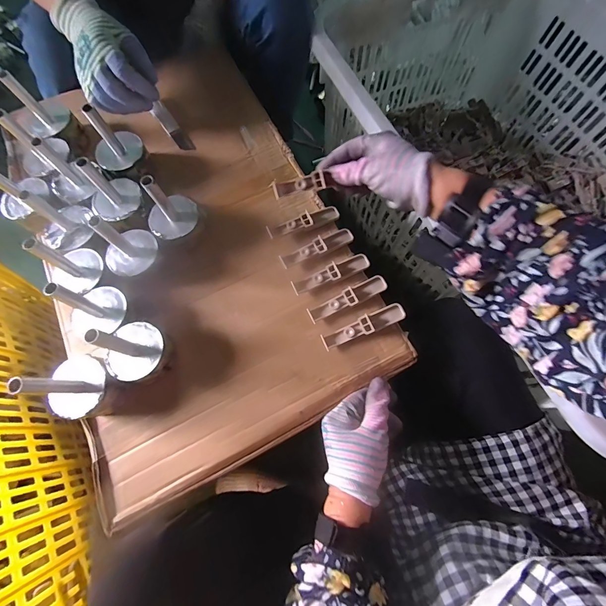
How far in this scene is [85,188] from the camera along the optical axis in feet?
1.340

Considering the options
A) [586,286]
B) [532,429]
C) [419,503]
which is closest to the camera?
[586,286]

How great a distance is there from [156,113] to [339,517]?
1.885 ft

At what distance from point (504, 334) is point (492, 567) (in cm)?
21.9

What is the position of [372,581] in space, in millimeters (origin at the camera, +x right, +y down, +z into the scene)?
(62, 249, 283)

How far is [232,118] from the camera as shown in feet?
1.593

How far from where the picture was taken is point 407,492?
0.426 metres

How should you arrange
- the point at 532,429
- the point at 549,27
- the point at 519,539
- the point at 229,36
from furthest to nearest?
the point at 549,27 → the point at 229,36 → the point at 532,429 → the point at 519,539

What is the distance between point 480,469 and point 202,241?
0.441 meters

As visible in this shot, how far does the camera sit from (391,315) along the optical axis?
0.369 meters

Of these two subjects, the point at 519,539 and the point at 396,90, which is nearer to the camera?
the point at 519,539

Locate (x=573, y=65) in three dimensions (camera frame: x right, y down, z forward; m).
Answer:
(0.568, -0.499, 0.667)

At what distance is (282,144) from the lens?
47.0 centimetres

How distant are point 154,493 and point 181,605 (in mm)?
104

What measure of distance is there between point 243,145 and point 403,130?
0.498 metres

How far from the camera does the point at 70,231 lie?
38.6cm

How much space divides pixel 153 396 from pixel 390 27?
78.7 cm

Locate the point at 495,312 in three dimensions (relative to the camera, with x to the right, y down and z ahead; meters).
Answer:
(0.206, 0.010, 0.338)

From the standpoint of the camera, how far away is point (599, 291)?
10.16 inches

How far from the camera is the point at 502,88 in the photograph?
80.6 cm

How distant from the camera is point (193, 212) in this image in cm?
39.3

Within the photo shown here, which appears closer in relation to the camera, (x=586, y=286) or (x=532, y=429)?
(x=586, y=286)

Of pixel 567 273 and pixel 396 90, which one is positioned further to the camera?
pixel 396 90
